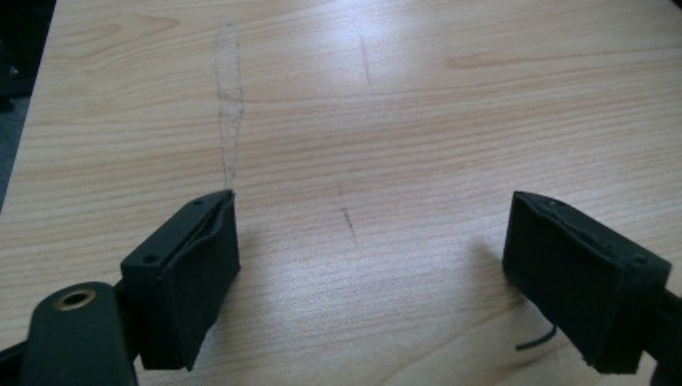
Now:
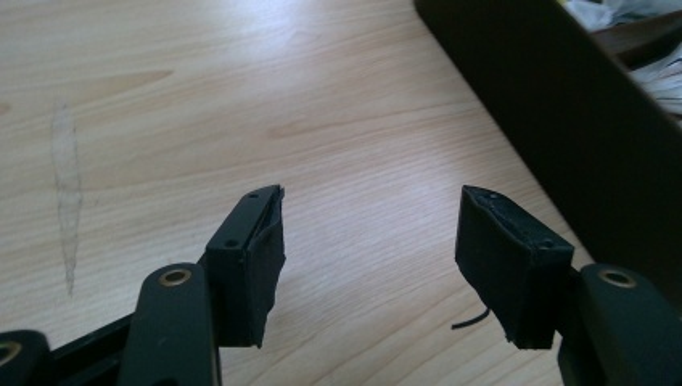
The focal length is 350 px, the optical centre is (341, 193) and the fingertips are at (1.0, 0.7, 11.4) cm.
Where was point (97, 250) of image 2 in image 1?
[257, 162]
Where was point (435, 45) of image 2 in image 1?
out of view
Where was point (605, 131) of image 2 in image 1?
out of view
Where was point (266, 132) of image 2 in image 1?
[445, 62]
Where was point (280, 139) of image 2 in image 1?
[462, 69]
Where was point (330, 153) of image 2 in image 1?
[525, 89]
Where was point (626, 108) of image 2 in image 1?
out of view
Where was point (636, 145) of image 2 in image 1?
out of view
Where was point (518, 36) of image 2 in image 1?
out of view
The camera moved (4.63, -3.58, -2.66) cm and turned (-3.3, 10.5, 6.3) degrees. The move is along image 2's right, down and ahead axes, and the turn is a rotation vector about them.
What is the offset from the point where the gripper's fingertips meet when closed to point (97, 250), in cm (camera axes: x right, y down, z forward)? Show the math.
Match in image 1: (257, 162)
Lens distortion: small
Without the rotation = (257, 162) rotated by (3.3, -10.5, -6.3) degrees = (180, 153)
Shift in y = 153 − 250 = -97 px
Pixels from centre = 153 − 193 = -40 px
Depth = (focal length × move down − pixels from centre × move ahead) / shift = (350 × (-3.58) − (-40) × (-2.66)) / (-97) = (-1253 − 106.4) / (-97) = -1359.4 / (-97) = 14.0 cm
Right of the camera = (x − centre x) × depth / focal length = (97 − 341) × 14.0 / 350 = -9.8 cm
Down from the camera = (y − centre y) × depth / focal length = (250 − 193) × 14.0 / 350 = 2.3 cm
Offset = (right, down, depth) − fingertips = (-9.8, 2.3, 14.0) − (1.0, 0.7, 11.4) = (-10.8, 1.6, 2.6) cm
Between the fingers? no
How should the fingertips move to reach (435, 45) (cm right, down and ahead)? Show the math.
Match in image 1: out of view, so can't triangulate
Depth ≈ 21.4 cm
Right of the camera = (x − centre x) × depth / focal length = (435 − 341) × 21.4 / 350 = 5.7 cm
Down from the camera = (y − centre y) × depth / focal length = (45 − 193) × 21.4 / 350 = -9.0 cm
Offset = (right, down, depth) − fingertips = (5.7, -9.0, 21.4) − (1.0, 0.7, 11.4) = (4.7, -9.7, 10.0) cm
Between the fingers? no
